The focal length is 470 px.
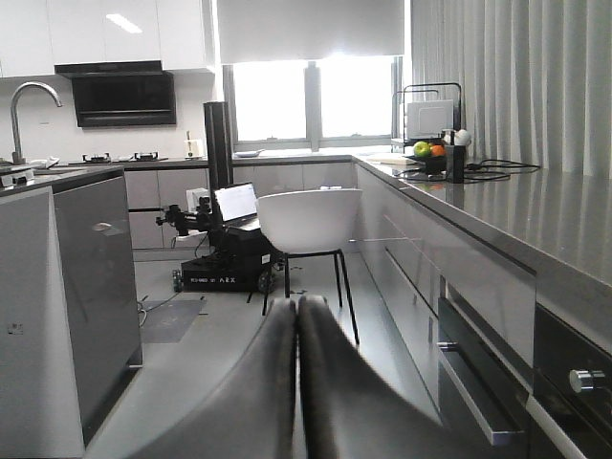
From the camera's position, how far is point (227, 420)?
0.067m

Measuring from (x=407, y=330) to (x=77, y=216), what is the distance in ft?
4.675

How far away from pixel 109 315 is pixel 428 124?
2.286 meters

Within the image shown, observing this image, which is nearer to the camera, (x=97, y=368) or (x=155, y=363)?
(x=97, y=368)

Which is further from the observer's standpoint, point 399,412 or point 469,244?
point 469,244

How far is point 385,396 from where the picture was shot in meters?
0.074

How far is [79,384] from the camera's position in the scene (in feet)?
5.265

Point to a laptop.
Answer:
(236, 202)

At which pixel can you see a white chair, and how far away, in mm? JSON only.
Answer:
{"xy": [308, 219], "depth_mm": 2344}

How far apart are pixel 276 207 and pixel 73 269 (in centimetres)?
103.8

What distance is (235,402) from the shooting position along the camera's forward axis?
72 mm

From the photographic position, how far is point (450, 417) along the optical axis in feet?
4.768

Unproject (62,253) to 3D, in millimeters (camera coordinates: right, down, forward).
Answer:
(-750, 150, 1533)

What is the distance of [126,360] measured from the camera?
203.3cm

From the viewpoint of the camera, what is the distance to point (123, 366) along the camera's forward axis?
200.4 centimetres

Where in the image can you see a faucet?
[15, 129]

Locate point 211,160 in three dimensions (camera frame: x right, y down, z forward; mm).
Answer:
(-588, -334, 3327)

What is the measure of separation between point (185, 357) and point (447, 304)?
1.360m

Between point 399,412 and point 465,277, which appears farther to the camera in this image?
point 465,277

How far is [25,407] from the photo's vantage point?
5.132 ft
